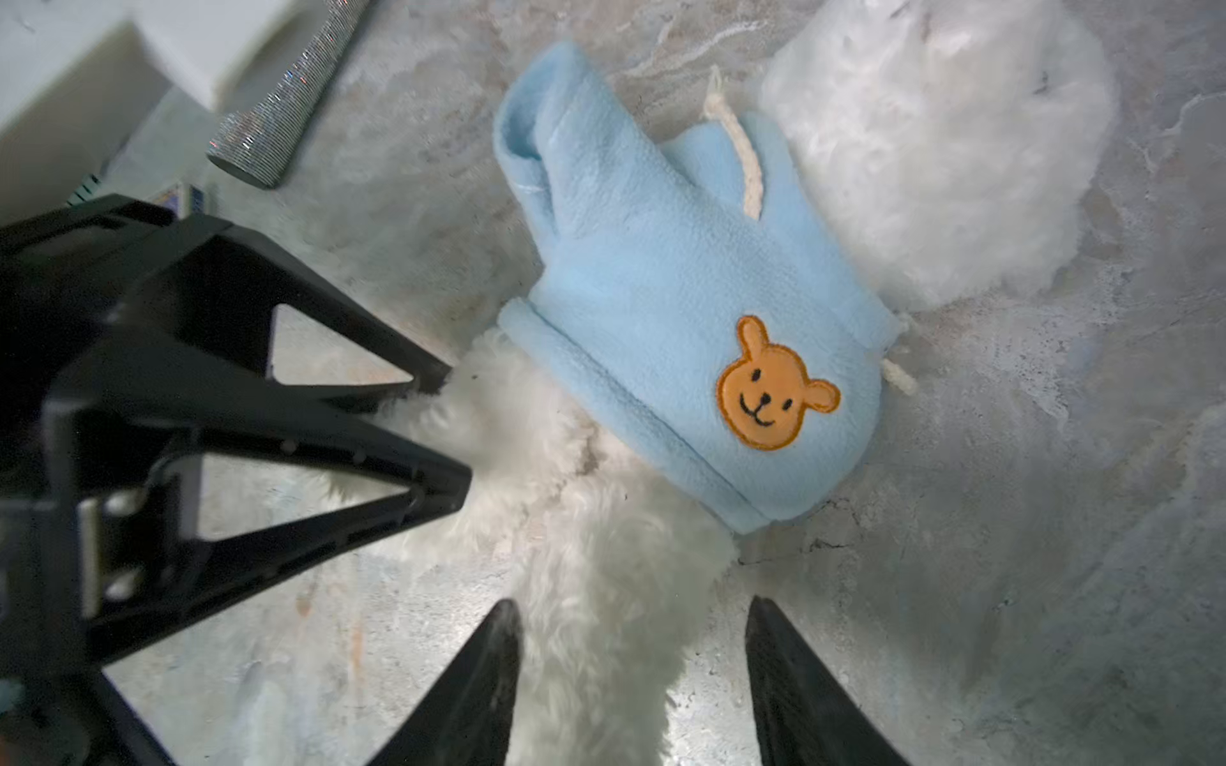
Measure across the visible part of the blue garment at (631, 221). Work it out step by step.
Real size ≈ 15.3 cm
Edges: (504, 100), (866, 445)
Size in the image = √((866 − 504)² + (445 − 100)²) = 500 px
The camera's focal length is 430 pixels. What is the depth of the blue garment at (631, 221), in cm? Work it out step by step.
Distance = focal length × real size ÷ size in the image = 430 × 15.3 ÷ 500 = 13.2 cm
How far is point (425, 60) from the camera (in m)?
0.339
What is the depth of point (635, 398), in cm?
13.8
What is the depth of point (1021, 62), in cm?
11.4
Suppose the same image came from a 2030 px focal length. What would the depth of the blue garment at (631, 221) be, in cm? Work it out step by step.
Distance = focal length × real size ÷ size in the image = 2030 × 15.3 ÷ 500 = 62.1 cm
